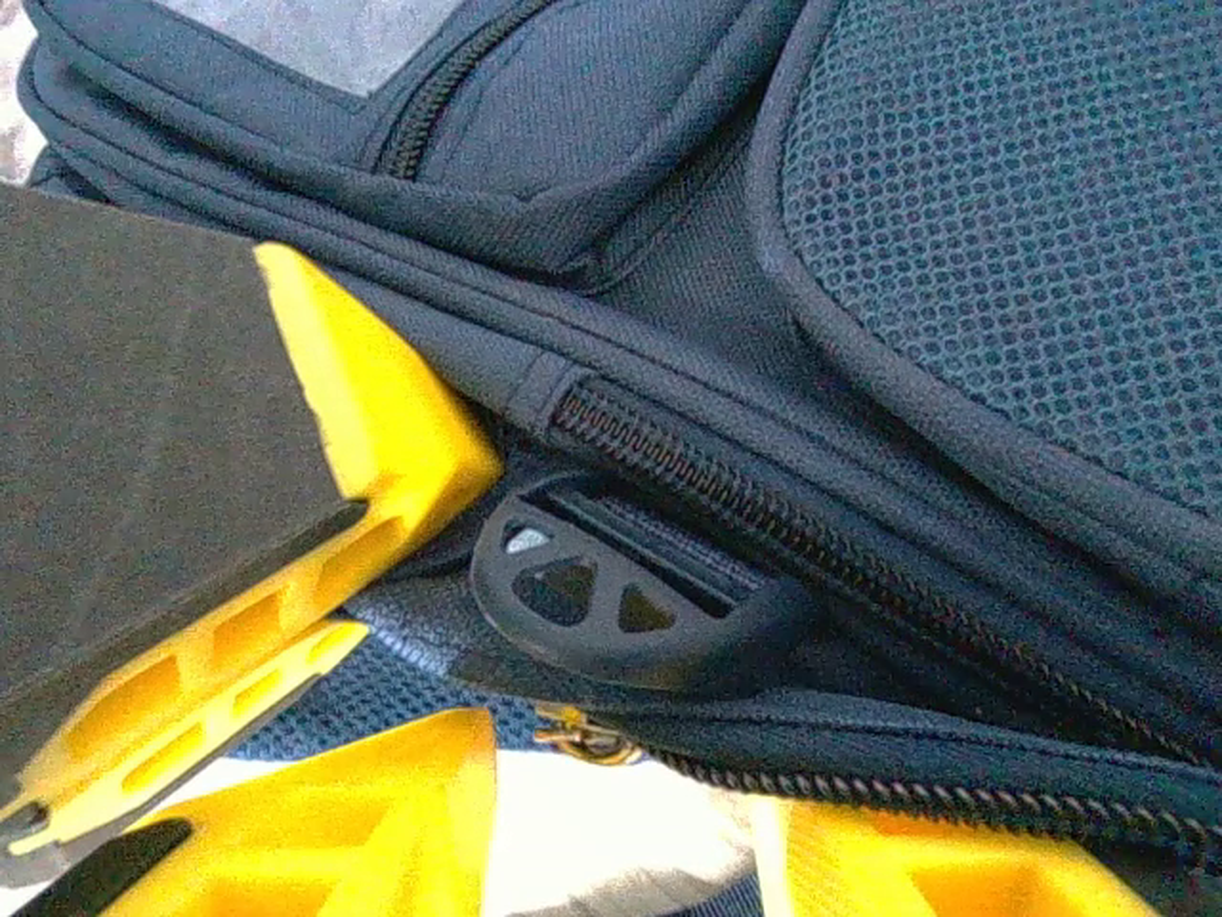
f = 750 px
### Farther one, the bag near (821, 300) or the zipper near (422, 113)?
The zipper.

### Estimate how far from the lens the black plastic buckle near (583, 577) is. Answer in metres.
About 0.082 m.

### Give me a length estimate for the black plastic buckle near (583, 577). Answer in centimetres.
3.6 cm end to end.

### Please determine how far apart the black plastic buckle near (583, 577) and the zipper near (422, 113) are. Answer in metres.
~0.096 m

